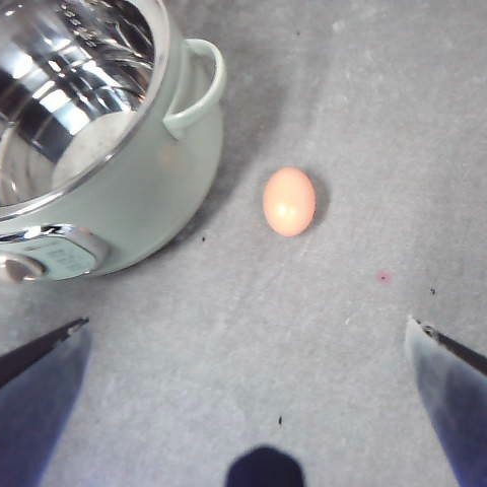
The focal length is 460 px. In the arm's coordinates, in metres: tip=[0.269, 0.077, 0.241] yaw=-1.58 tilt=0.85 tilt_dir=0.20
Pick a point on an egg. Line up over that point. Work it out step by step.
Egg: pixel (289, 201)
Going straight down, the gripper lands at: (326, 411)
Offset right in the picture ≈ -0.015 m
Offset up in the picture ≈ 0.151 m
Picture right, in the arm's axes = (cos(yaw), sin(yaw)) = (cos(-1.58), sin(-1.58)) = (-0.009, -1.000)
Picture up, in the arm's axes = (-sin(yaw), cos(yaw)) = (1.000, -0.009)
Move = offset right × picture right + offset up × picture up = -0.015 × (-0.009, -1.000) + 0.151 × (1.000, -0.009) = (0.151, 0.014) m
Target = tip + move = (0.269, 0.077) + (0.151, 0.014) = (0.420, 0.091) m
Distance to move = √(0.151² + 0.014²) = 0.152 m
Lined up already (within 0.02 m)? 0.152 ≥ 0.02, so no
